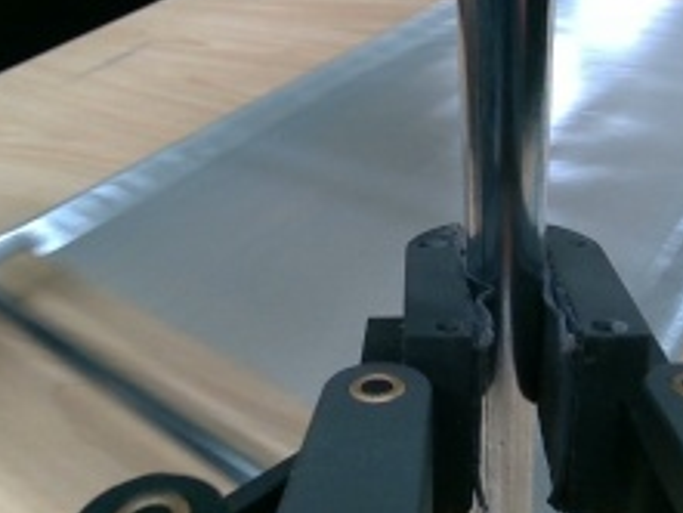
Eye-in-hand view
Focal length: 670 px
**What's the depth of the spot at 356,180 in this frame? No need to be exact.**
34 cm.

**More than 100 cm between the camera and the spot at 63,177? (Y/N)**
N.

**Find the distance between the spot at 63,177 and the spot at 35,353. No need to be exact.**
14 cm.

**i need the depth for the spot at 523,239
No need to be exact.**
8 cm.

